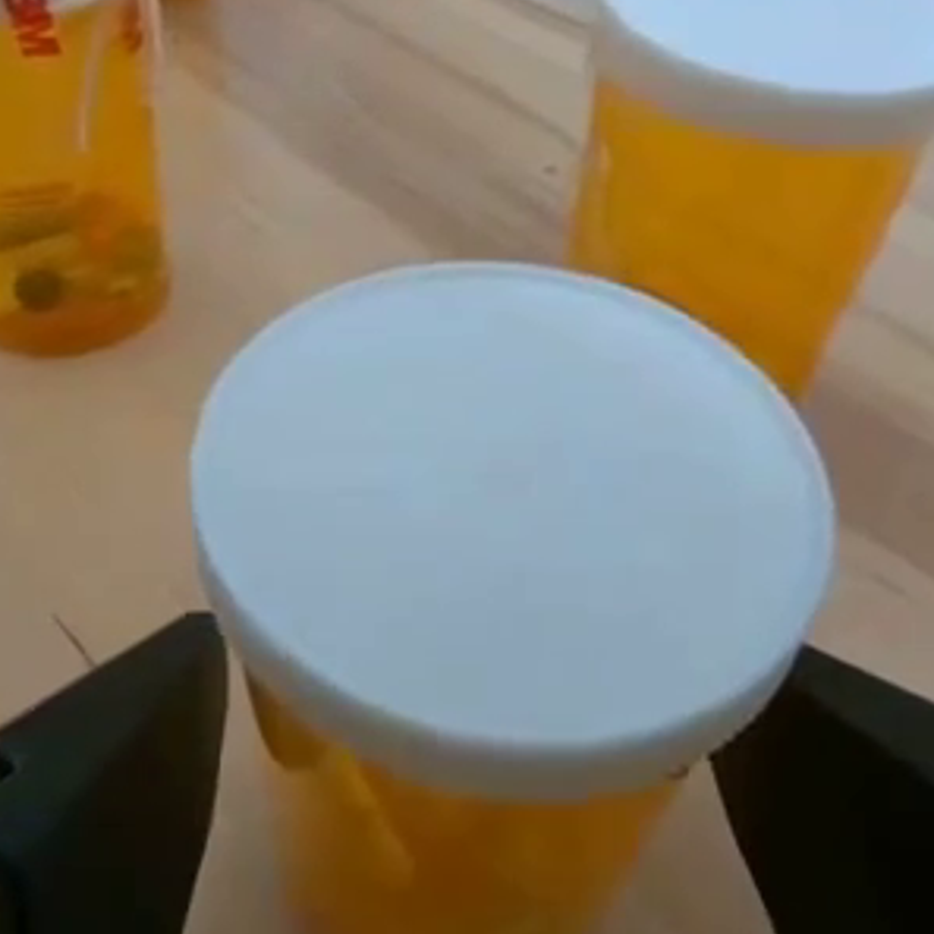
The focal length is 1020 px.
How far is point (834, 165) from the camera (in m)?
0.12
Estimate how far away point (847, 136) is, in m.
0.11
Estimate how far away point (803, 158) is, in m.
0.11
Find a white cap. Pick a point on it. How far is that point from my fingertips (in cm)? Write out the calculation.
Where the fingertips would meet: at (479, 653), depth: about 10.9 cm
White cap: at (517, 507), depth: about 6.8 cm
Ahead = object depth - fingertip depth = 6.8 - 10.9 = -4.1 cm
Right of the fingertips: about -0.1 cm
Down from the fingertips: about -1.7 cm
Distance = sqrt(ahead^2 + right^2 + down^2) = sqrt((-4.1)^2 + (-0.1)^2 + (-1.7)^2) = 4.4 cm
